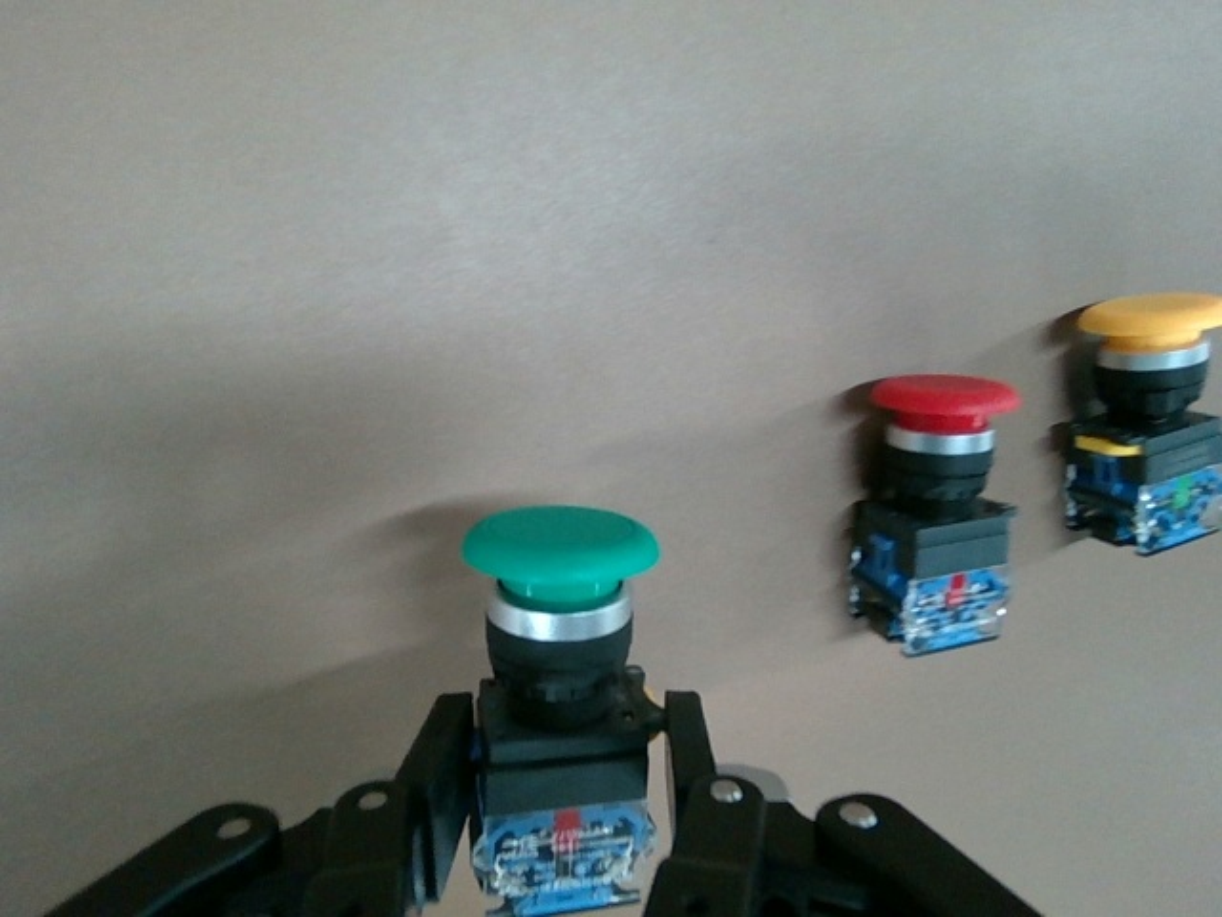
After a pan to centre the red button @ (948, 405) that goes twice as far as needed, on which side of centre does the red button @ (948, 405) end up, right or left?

left

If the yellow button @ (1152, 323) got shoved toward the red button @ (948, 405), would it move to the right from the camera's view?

no

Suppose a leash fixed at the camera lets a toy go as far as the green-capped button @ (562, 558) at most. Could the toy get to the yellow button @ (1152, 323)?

no

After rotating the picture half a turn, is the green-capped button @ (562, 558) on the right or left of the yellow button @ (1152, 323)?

right

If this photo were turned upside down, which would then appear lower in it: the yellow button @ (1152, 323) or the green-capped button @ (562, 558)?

the yellow button

